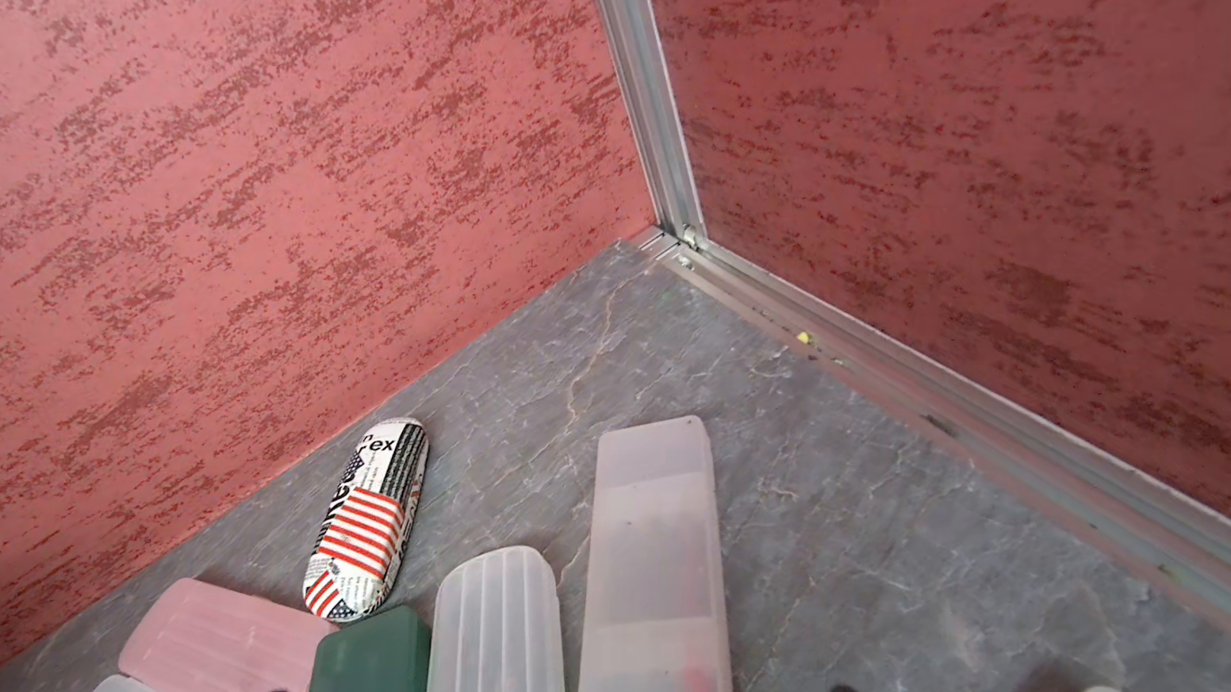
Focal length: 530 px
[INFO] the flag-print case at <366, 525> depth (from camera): 379 millimetres
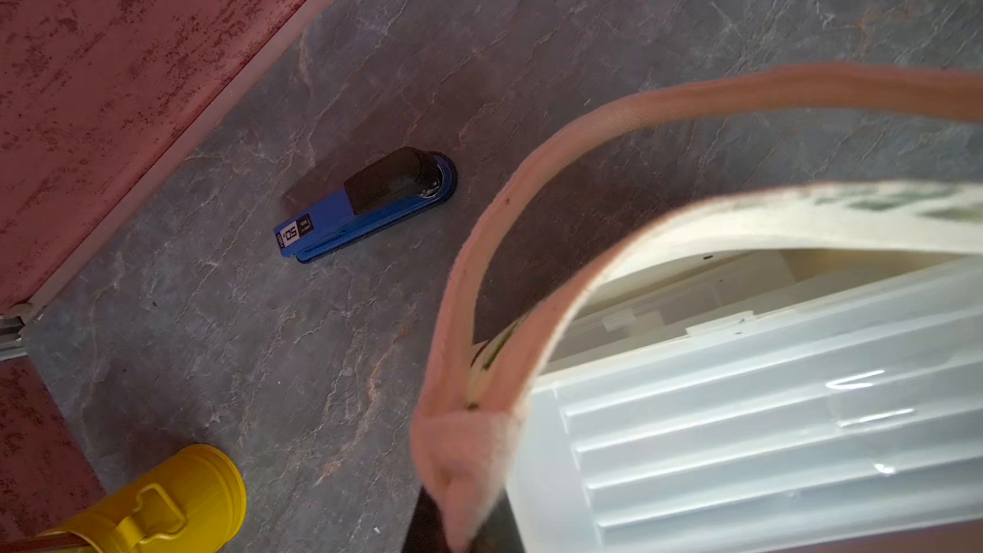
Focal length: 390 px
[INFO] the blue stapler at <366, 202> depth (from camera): 282 millimetres
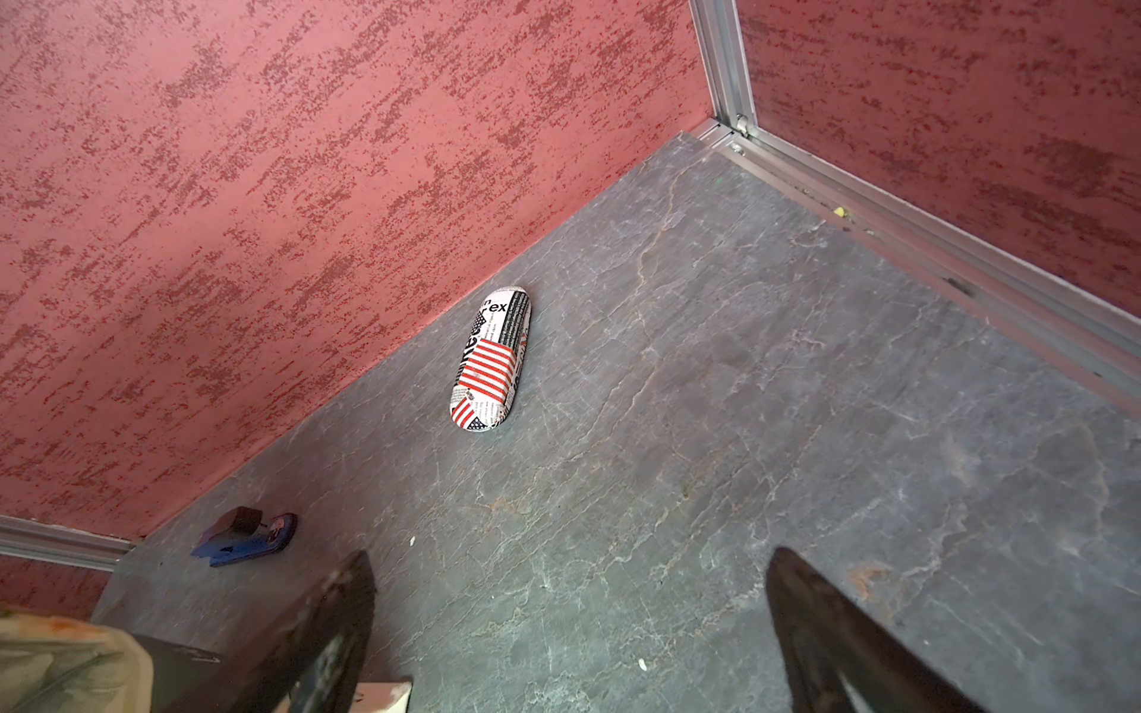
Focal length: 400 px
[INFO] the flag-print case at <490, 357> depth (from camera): 402 millimetres
